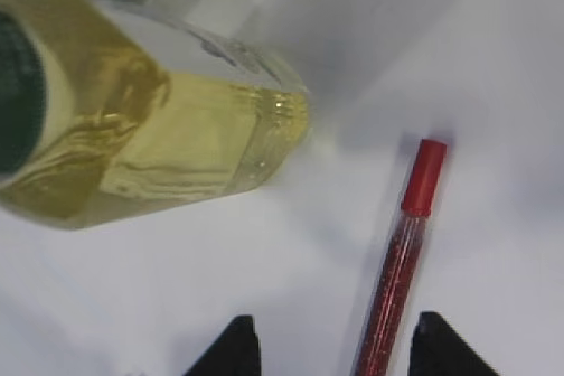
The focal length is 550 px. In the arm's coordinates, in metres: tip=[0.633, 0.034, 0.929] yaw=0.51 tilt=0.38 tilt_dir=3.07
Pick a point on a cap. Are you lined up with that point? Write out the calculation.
Cap: at (417, 200)
Going straight down, the gripper lands at: (417, 213)
Gap right in the picture ≈ 0.000 m
Gap up in the picture ≈ 0.006 m
Picture right, in the arm's axes = (cos(yaw), sin(yaw)) = (cos(0.51), sin(0.51)) = (0.873, 0.488)
Picture up, in the arm's axes = (-sin(yaw), cos(yaw)) = (-0.488, 0.873)
Move = gap right × picture right + gap up × picture up = 0.000 × (0.873, 0.488) + 0.006 × (-0.488, 0.873) = (-0.003, 0.005) m
Target = tip + move = (0.633, 0.034) + (-0.003, 0.005) = (0.630, 0.039) m
Length of the move = √((-0.003)² + 0.005²) = 0.006 m
Lined up (within 0.02 m)? 0.006 < 0.02, so yes
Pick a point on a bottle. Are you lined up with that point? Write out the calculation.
Bottle: at (119, 111)
Going straight down, the gripper lands at: (417, 213)
Gap right in the picture ≈ -0.061 m
Gap up in the picture ≈ 0.046 m
Picture right, in the arm's axes = (cos(yaw), sin(yaw)) = (cos(0.51), sin(0.51)) = (0.873, 0.488)
Picture up, in the arm's axes = (-sin(yaw), cos(yaw)) = (-0.488, 0.873)
Move = gap right × picture right + gap up × picture up = -0.061 × (0.873, 0.488) + 0.046 × (-0.488, 0.873) = (-0.076, 0.010) m
Target = tip + move = (0.633, 0.034) + (-0.076, 0.010) = (0.557, 0.044) m
Length of the move = √((-0.076)² + 0.010²) = 0.077 m
Lined up (within 0.02 m)? 0.077 ≥ 0.02, so no
